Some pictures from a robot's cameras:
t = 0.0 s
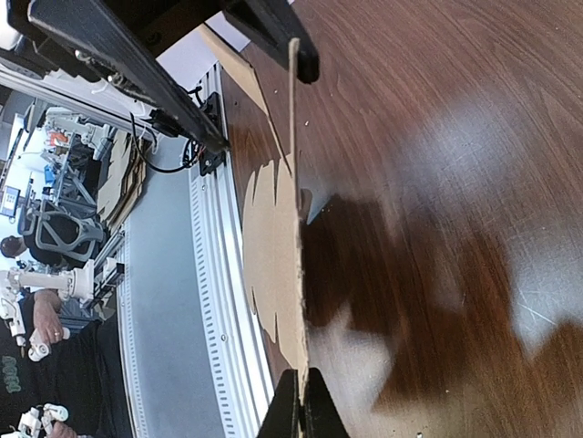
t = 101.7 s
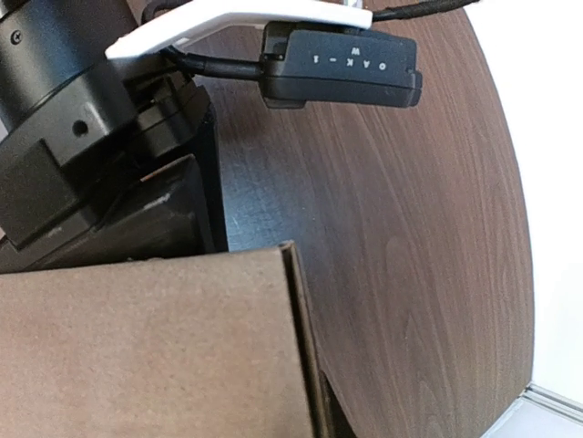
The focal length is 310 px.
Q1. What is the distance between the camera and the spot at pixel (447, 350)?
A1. 31.1 centimetres

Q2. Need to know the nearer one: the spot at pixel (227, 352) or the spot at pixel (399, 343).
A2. The spot at pixel (227, 352)

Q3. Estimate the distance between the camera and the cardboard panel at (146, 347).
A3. 5.4 centimetres

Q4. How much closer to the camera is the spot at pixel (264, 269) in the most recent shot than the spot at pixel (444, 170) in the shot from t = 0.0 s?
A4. 23.0 centimetres

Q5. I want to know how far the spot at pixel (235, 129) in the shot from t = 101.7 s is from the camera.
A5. 24.0 centimetres

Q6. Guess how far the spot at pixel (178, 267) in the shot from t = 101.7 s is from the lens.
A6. 6.1 centimetres

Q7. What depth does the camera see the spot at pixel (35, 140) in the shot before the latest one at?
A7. 277.5 centimetres

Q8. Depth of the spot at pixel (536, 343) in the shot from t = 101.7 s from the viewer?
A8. 40.5 centimetres

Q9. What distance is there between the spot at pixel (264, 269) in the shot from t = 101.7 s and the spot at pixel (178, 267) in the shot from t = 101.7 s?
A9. 1.8 centimetres

